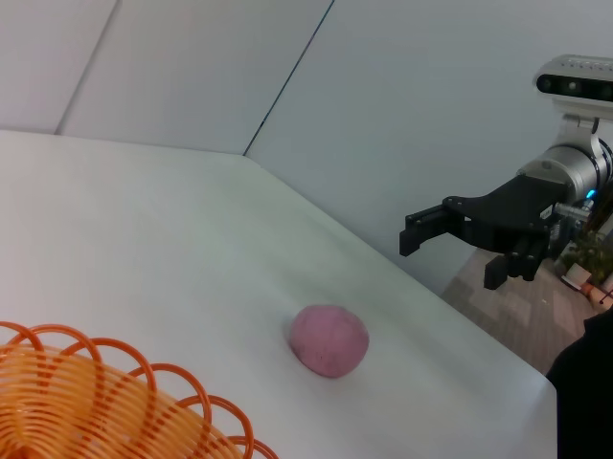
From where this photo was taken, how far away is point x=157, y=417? 29.9 centimetres
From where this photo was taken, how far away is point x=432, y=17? 93.1 centimetres
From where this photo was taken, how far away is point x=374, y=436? 46.9 centimetres
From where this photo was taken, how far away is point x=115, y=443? 29.3 centimetres
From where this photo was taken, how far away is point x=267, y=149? 104.4 centimetres
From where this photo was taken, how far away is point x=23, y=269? 40.5 centimetres
